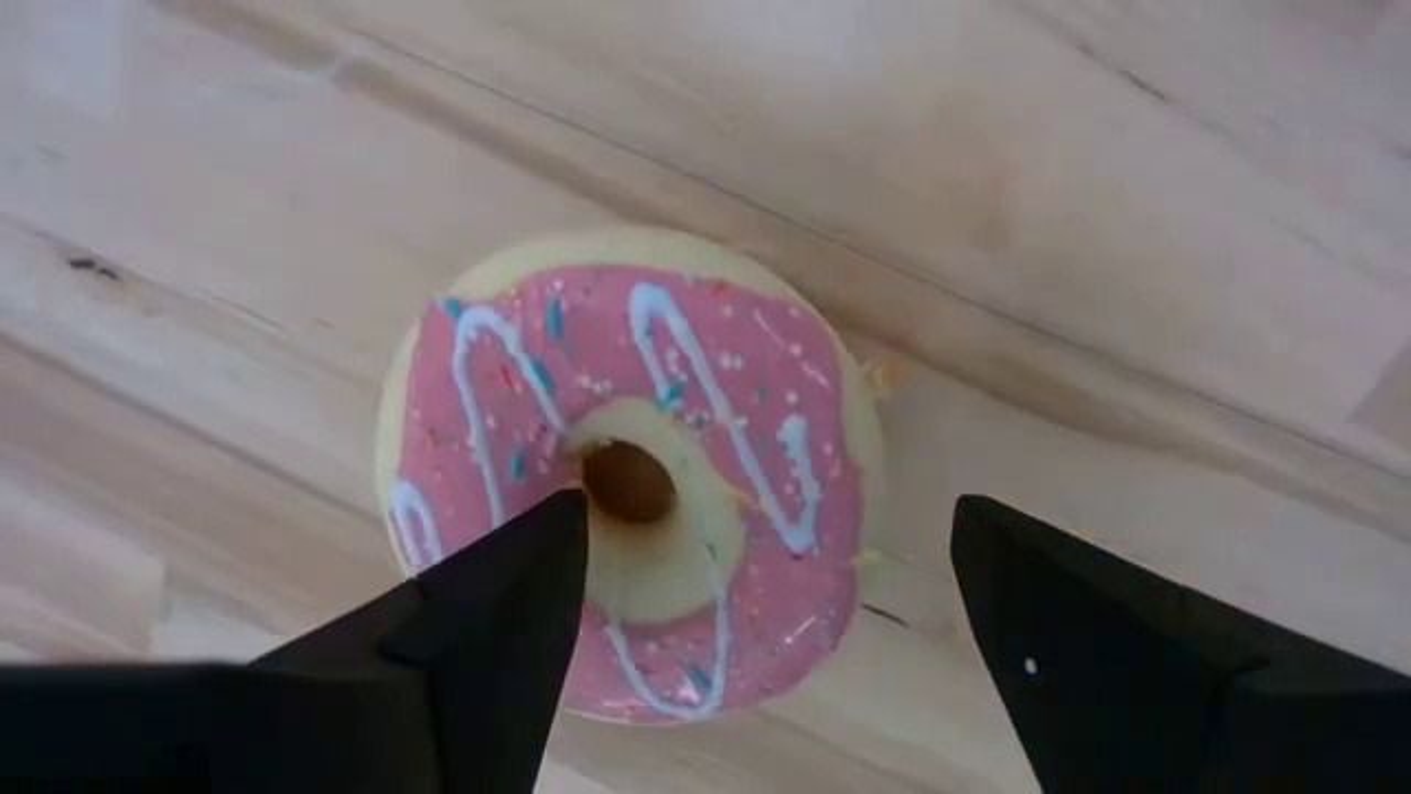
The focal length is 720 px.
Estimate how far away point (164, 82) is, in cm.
13.1
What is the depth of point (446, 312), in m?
0.103
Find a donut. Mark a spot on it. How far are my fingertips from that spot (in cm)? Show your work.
Where the fingertips would meet: at (778, 523), depth ≈ 10.9 cm
Donut: at (620, 367), depth ≈ 9.9 cm
Forward = object depth - fingertip depth = 9.9 - 10.9 = -1.0 cm
Right of the fingertips ≈ -2.3 cm
Down from the fingertips ≈ -2.3 cm
Total distance = √(forward² + right² + down²) = √((-1.0)² + (-2.3)² + (-2.3)²) = 3.4 cm
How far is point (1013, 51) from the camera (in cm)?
10.7
